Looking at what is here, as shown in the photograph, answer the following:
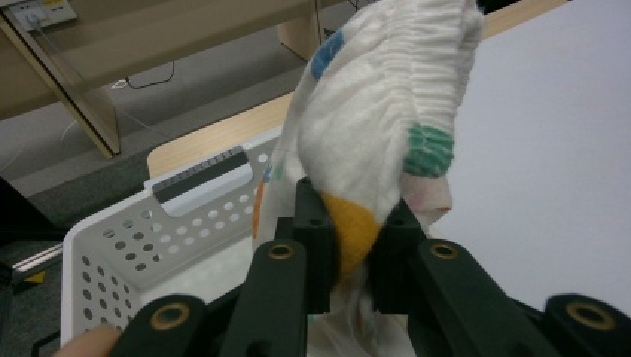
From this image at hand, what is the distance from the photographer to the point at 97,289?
0.727 feet

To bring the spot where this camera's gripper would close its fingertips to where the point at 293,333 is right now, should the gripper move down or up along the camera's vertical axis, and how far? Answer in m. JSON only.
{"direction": "down", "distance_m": 0.017}

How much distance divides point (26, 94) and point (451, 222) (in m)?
1.800

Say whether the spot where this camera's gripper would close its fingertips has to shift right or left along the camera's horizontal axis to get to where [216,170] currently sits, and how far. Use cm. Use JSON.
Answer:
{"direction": "left", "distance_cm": 9.0}

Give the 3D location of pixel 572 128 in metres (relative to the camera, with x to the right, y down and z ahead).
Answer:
(0.288, -0.056, 0.359)

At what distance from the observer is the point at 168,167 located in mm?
436

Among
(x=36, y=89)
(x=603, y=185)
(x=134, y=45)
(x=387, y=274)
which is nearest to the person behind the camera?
(x=387, y=274)

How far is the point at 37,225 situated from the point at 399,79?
1.621 metres

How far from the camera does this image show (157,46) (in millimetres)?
1612

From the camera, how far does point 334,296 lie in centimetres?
9.0

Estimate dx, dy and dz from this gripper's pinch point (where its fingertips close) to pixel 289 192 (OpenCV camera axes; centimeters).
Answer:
(-1.9, -0.3, 0.2)

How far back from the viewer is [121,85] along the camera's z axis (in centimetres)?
223.6

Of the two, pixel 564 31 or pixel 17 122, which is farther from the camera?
pixel 17 122

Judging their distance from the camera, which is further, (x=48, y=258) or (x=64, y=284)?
(x=48, y=258)

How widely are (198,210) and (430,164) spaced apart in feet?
0.778

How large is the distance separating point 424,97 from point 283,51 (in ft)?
7.774

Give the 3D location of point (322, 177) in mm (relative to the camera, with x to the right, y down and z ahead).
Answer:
(2, 0, 86)

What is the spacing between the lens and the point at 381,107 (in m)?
0.078

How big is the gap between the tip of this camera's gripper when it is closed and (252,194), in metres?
0.193

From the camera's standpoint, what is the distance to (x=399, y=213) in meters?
0.084

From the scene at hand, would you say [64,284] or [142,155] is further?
[142,155]

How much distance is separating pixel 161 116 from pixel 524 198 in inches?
76.83

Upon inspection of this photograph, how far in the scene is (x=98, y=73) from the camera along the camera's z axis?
60.29 inches

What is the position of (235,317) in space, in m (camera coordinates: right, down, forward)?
(-0.013, 0.023, 0.054)

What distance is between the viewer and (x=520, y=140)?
35.8 cm

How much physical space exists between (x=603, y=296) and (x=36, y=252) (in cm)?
168.2

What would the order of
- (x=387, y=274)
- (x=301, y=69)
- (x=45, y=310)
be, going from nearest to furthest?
1. (x=387, y=274)
2. (x=45, y=310)
3. (x=301, y=69)
